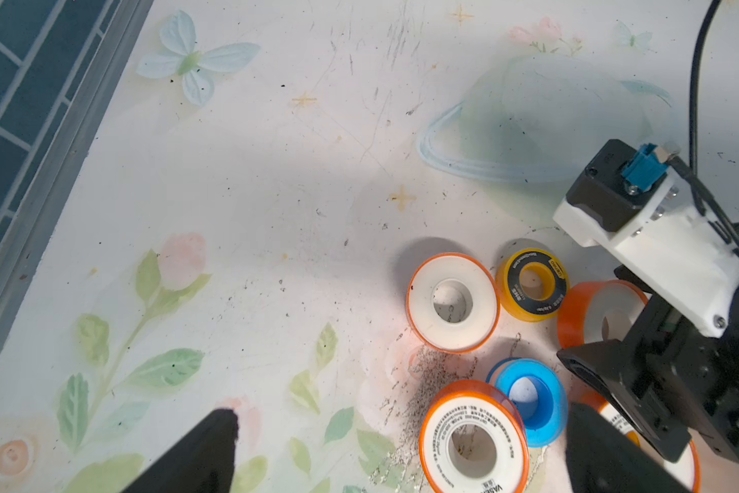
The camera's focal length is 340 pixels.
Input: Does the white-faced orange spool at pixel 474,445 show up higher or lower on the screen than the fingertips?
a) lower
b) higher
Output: a)
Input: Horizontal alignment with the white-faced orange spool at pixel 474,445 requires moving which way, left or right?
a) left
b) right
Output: b)
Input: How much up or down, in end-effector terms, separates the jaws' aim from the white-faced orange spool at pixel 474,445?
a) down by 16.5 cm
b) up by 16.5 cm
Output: a)
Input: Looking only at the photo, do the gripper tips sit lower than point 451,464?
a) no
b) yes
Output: a)
